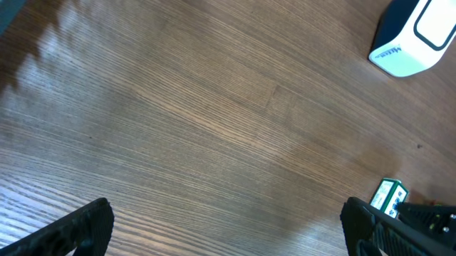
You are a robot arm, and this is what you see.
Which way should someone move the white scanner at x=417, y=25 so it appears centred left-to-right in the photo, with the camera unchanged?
left

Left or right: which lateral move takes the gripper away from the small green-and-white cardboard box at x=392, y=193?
left

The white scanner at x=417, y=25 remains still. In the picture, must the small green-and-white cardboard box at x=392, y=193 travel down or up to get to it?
up

